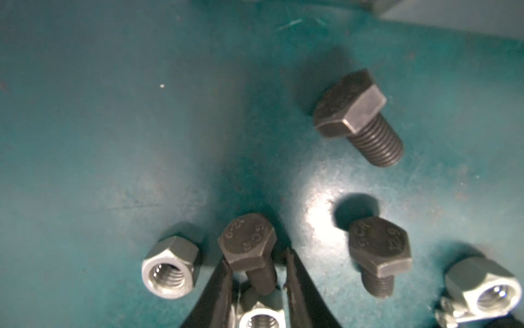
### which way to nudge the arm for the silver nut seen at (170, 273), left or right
left

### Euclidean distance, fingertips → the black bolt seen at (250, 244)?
around 2.6 cm

